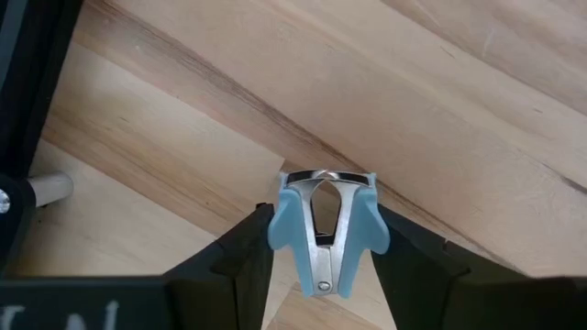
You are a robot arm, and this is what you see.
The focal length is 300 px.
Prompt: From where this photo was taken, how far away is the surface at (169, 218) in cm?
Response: 13.0

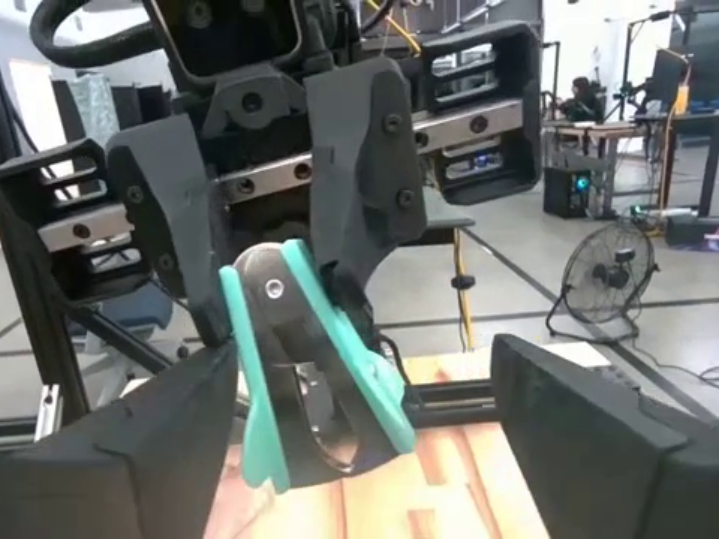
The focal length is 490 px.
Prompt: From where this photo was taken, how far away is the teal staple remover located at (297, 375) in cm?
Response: 10.6

